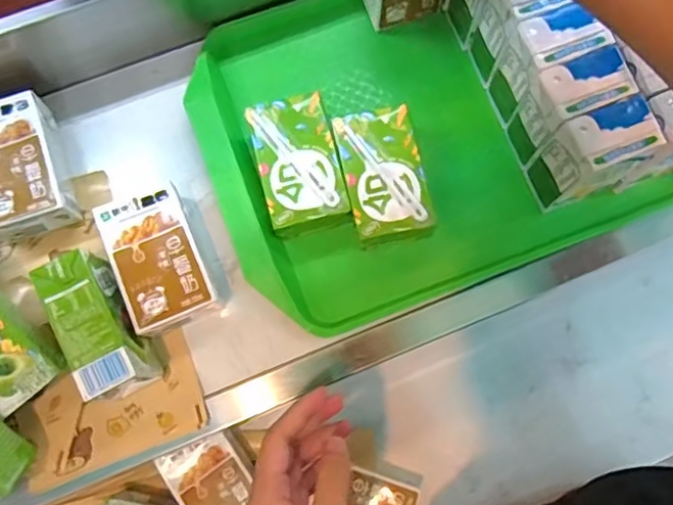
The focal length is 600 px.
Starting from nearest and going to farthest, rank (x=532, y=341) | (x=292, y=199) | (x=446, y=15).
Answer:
(x=292, y=199) → (x=446, y=15) → (x=532, y=341)

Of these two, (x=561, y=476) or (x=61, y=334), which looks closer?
(x=61, y=334)

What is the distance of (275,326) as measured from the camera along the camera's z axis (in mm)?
506

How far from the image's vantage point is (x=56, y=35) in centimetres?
55.3

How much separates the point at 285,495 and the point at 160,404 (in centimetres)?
16.7

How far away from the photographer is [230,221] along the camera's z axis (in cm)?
50.0

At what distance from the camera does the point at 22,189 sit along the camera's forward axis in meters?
0.50

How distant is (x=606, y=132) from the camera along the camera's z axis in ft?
1.36

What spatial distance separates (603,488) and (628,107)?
267mm

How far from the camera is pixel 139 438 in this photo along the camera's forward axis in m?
0.48

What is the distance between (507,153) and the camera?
523 millimetres

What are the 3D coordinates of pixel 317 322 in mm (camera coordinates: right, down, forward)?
(-16, 57, 496)

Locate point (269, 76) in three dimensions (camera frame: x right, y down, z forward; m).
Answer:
(-0.061, -0.160, 0.549)

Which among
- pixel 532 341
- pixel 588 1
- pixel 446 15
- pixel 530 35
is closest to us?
pixel 588 1

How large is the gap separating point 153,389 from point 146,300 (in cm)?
7.8

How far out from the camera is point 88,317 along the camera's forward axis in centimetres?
45.2

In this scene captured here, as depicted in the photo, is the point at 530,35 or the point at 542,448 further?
the point at 542,448

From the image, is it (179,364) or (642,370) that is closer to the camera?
(179,364)

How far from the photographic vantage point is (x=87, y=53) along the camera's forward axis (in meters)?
0.57

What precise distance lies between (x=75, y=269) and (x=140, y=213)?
65mm

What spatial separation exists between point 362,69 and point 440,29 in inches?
3.25

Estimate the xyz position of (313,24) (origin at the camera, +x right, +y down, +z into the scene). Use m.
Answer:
(-0.021, -0.212, 0.561)

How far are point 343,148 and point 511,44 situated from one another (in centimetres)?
15.4
